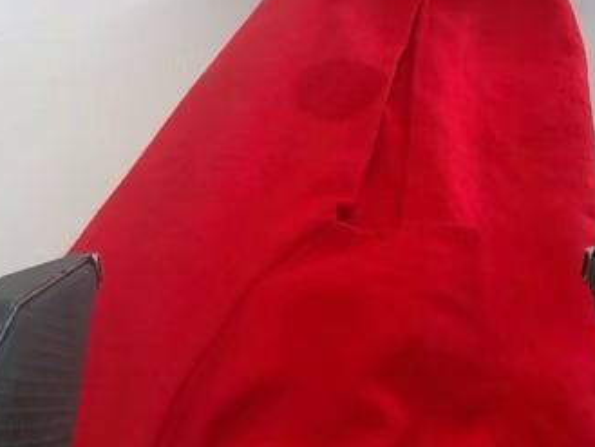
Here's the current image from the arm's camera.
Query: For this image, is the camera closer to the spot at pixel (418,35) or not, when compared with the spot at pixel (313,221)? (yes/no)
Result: No
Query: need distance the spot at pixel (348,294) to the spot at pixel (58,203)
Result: Around 104 mm.
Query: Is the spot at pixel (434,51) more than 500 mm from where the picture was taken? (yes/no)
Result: No
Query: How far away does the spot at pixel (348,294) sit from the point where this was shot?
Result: Close to 210 mm.
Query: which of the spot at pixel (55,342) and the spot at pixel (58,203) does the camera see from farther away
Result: Probably the spot at pixel (58,203).
